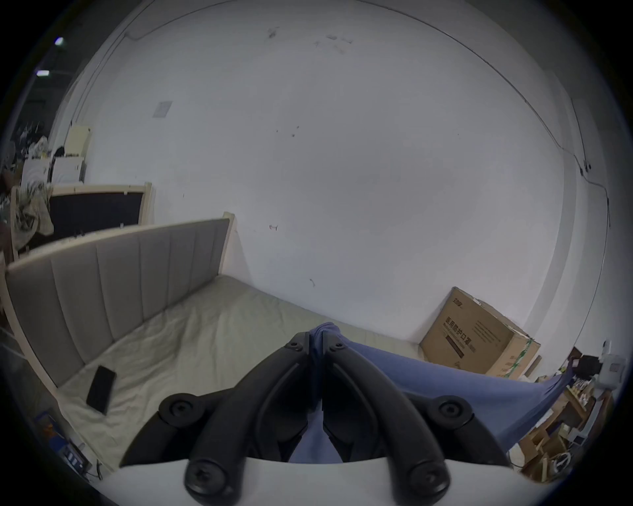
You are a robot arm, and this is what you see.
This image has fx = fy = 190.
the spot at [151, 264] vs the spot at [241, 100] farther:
spot at [241, 100]
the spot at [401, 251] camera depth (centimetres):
104
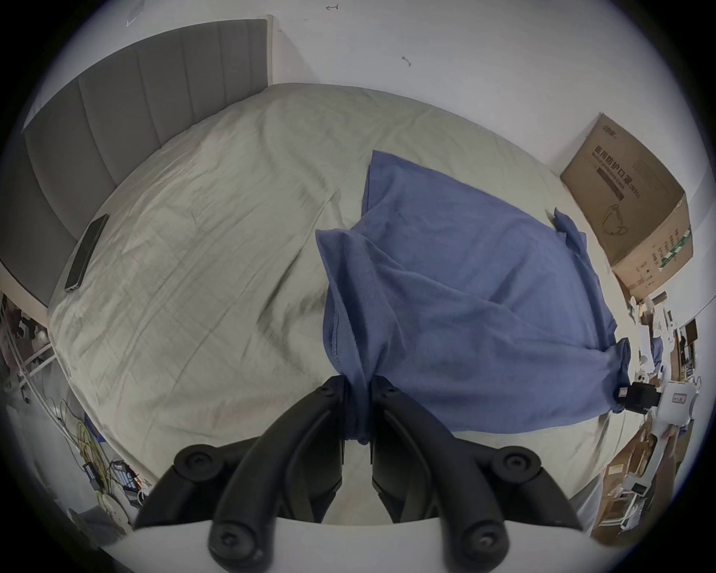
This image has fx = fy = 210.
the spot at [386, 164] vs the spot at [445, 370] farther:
spot at [386, 164]
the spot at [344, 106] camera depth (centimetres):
44
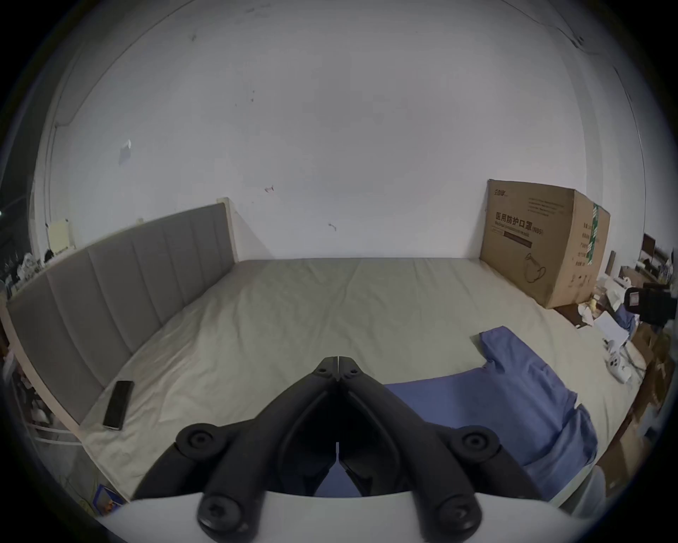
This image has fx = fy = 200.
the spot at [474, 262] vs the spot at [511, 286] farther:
spot at [474, 262]
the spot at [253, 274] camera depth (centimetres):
90
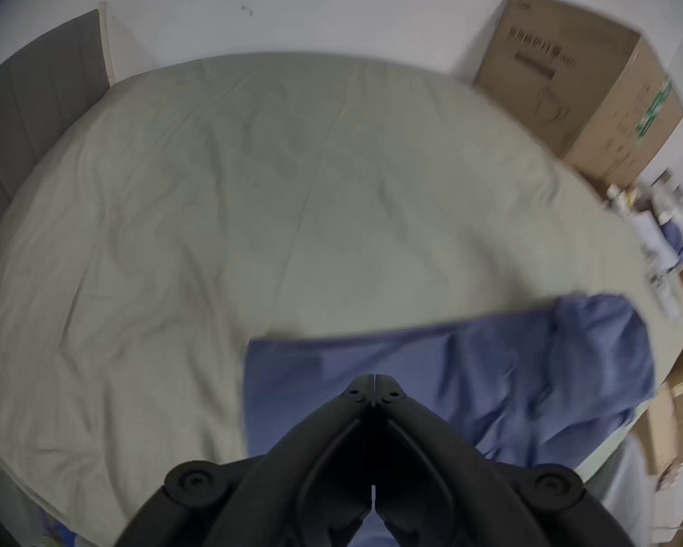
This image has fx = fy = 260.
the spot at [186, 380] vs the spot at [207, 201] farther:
spot at [207, 201]
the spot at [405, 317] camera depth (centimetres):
22
